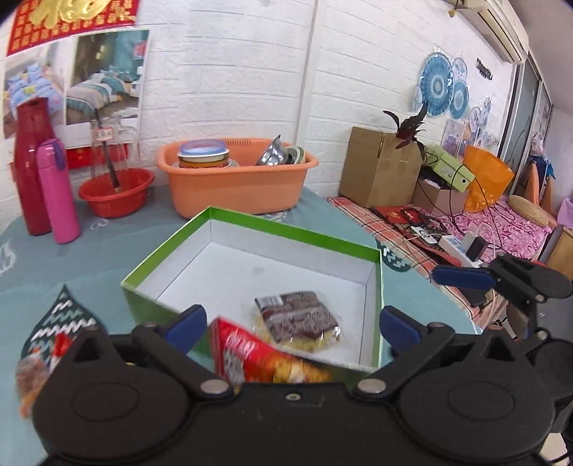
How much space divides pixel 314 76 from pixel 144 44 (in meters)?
0.478

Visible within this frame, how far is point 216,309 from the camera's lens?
1.081ft

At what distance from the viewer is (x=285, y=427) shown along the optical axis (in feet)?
0.149

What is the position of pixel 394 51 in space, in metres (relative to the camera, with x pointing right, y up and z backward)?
(0.363, 0.701, -0.722)

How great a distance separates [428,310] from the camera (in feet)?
1.234

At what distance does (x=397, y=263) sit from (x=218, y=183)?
0.360 metres

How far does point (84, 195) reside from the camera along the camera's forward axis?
0.412m

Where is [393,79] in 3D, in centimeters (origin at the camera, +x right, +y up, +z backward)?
(36.6, 61.3, -79.1)

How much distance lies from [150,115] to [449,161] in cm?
100.6

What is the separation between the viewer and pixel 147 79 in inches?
18.30

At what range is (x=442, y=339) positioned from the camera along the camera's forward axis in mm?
81

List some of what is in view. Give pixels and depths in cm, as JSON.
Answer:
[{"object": "green box", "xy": [287, 233], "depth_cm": 40.2}]

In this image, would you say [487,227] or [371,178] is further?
[487,227]

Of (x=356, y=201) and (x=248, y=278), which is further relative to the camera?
(x=356, y=201)

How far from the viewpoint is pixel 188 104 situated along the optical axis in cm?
55.7

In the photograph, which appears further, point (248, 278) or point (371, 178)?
point (371, 178)

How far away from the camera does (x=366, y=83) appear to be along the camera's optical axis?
75.7cm

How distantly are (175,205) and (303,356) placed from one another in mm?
417
